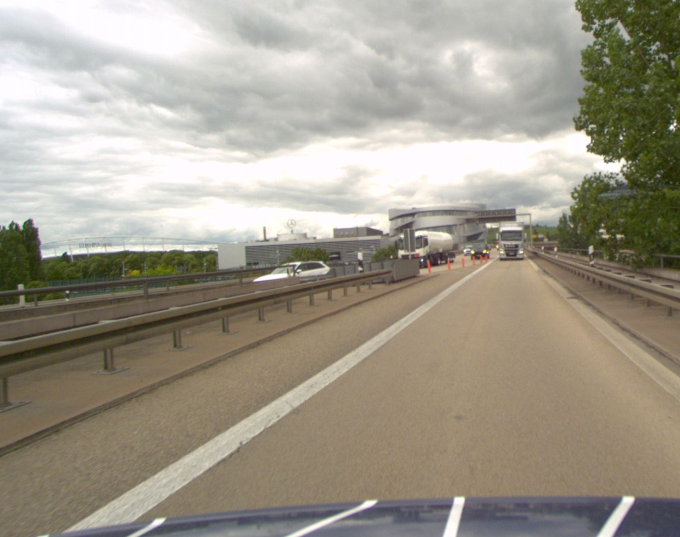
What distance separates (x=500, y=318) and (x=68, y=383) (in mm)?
7514

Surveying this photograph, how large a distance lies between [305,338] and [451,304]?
543cm

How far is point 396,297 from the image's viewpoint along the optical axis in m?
16.3

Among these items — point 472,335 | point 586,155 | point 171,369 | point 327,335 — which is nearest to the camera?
point 171,369

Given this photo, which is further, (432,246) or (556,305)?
(432,246)

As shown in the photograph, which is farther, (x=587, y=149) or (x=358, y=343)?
(x=587, y=149)

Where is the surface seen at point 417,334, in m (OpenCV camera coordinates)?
(1.54, 1.25, 9.45)

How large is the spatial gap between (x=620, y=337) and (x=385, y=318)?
539 centimetres

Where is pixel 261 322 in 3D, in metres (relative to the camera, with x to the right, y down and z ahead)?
(-1.40, 1.05, 10.64)

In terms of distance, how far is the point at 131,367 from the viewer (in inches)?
308

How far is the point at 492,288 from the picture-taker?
1757 cm

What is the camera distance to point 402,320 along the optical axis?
11.2 m

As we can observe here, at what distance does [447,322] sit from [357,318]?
231 cm

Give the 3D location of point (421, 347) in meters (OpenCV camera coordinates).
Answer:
(1.38, 1.30, 8.14)

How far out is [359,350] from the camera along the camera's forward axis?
821cm

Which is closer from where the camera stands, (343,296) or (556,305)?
(556,305)

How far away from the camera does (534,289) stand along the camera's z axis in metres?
16.4

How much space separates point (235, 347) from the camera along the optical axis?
29.0 feet

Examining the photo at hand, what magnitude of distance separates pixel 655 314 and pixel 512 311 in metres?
3.33

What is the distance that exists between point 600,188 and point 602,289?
3163 millimetres

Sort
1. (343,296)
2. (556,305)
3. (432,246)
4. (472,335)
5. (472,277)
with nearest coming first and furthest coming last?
(472,335)
(556,305)
(343,296)
(472,277)
(432,246)

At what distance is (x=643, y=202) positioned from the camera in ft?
41.7

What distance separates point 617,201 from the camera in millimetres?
13295
